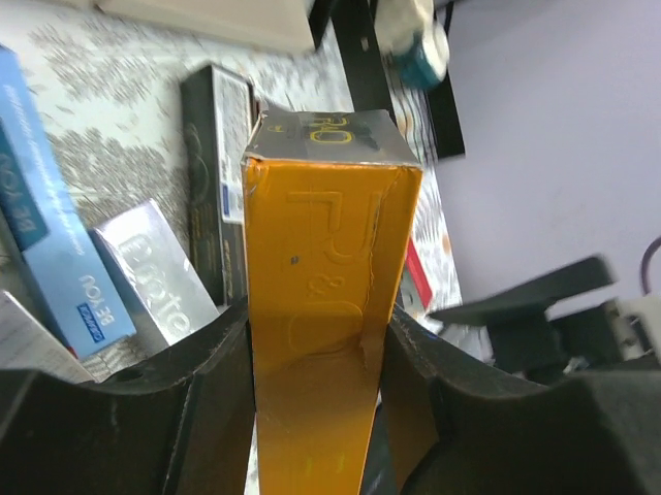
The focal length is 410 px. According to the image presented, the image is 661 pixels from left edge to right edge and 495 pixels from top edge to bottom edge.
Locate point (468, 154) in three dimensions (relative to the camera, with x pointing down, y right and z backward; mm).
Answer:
(-183, 275, -760)

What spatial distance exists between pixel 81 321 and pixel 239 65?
28.0 centimetres

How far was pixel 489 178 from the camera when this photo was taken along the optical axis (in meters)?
0.750

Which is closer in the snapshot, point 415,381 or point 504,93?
point 415,381

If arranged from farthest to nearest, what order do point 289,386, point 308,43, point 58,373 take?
1. point 308,43
2. point 58,373
3. point 289,386

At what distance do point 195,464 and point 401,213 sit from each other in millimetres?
66

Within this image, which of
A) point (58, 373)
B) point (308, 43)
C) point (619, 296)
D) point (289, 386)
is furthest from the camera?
point (619, 296)

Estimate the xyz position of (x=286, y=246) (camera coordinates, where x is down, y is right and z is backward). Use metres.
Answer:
(-0.001, -0.009, -0.097)

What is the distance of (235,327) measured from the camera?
0.105 metres

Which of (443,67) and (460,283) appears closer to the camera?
(443,67)

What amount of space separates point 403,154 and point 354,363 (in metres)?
0.062

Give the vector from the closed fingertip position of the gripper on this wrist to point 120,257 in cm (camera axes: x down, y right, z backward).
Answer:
(-1.5, -11.4, -8.1)

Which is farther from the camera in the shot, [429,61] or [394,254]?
[429,61]

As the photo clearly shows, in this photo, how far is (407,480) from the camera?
90mm

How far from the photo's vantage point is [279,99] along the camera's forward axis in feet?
1.398

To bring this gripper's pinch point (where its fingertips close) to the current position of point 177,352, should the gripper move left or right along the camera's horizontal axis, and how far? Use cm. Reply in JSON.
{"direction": "left", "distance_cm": 3.0}

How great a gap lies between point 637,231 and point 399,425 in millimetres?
732

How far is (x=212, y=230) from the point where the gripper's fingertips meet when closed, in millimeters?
168

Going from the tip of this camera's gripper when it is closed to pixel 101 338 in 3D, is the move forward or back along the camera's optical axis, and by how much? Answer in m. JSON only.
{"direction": "forward", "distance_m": 0.067}

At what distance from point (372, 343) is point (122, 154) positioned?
0.798ft

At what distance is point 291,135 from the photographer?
0.338ft

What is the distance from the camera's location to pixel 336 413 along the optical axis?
0.131 m

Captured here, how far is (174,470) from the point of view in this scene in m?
0.065

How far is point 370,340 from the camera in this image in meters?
0.116

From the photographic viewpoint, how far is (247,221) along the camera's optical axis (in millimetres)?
94

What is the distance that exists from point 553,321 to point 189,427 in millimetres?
304

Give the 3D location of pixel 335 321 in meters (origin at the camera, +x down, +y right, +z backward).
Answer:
(0.019, 0.003, -0.110)
